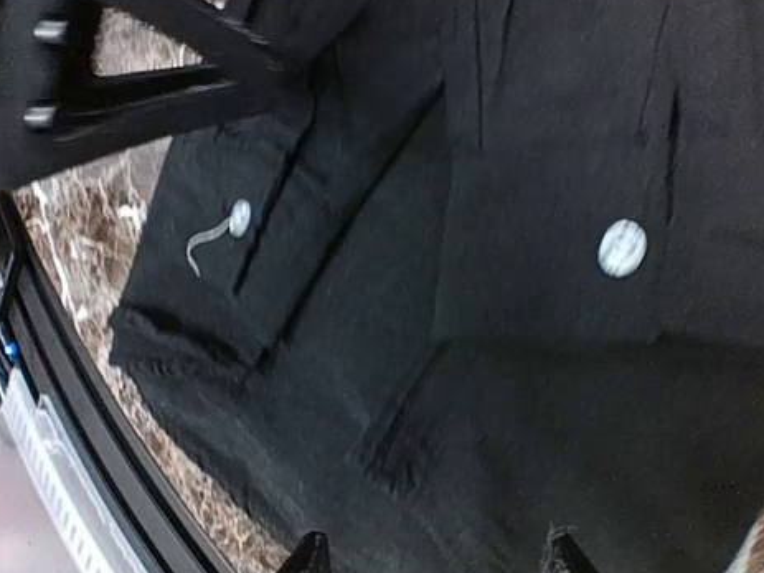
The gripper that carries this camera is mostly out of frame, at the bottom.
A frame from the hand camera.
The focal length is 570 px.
What is the remaining forward travel for the fingers to reach the black rail @ (121, 451) in cm? Leave out the unit.
Answer:
12.0
Left of the end effector or right of it, where's the black rail @ (121, 451)?
Answer:
left
